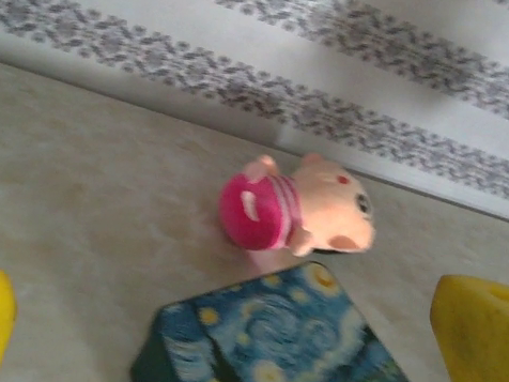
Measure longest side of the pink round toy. 16.8 centimetres
